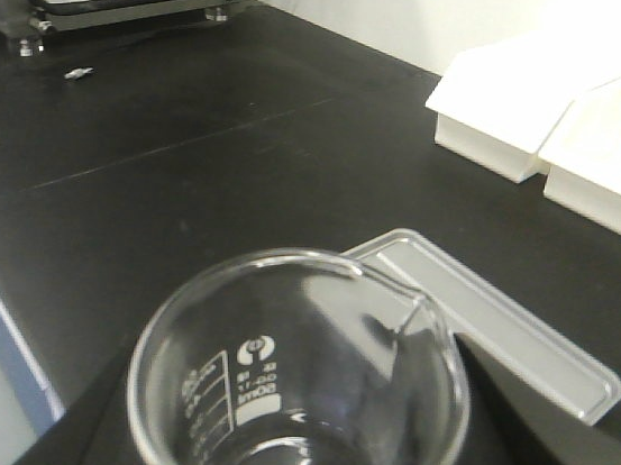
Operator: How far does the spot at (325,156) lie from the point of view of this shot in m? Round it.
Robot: 0.70 metres.
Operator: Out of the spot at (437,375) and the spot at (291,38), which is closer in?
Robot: The spot at (437,375).
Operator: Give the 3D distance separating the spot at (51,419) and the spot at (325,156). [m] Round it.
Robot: 0.44 metres.
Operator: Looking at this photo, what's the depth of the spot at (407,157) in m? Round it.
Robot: 0.72 metres.
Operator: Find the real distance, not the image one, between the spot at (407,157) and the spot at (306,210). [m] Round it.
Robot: 0.19 metres.
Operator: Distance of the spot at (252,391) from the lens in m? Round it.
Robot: 0.12 metres.
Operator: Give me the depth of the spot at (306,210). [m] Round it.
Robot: 0.60 metres.
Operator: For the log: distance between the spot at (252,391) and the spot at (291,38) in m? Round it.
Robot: 1.05 metres.
